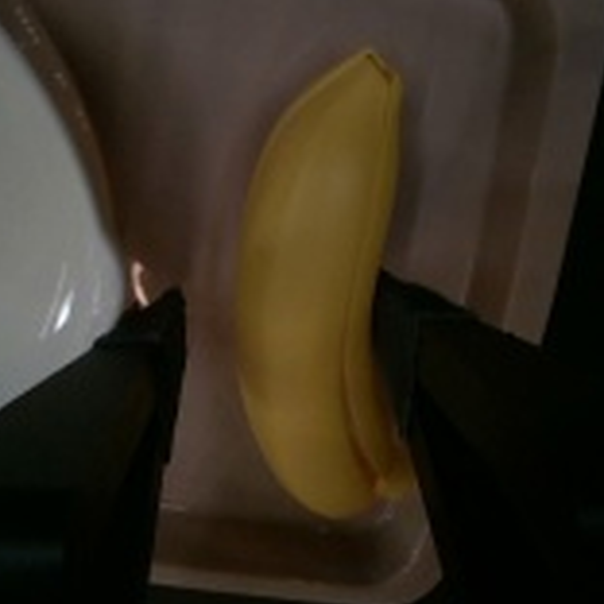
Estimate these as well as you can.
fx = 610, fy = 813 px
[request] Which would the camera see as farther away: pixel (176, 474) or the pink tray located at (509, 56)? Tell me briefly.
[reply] My answer is pixel (176, 474).
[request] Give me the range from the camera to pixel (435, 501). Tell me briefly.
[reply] 11.9cm.
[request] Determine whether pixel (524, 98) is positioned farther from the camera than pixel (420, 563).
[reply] Nope
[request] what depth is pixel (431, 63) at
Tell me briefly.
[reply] I'd estimate 14.1cm.
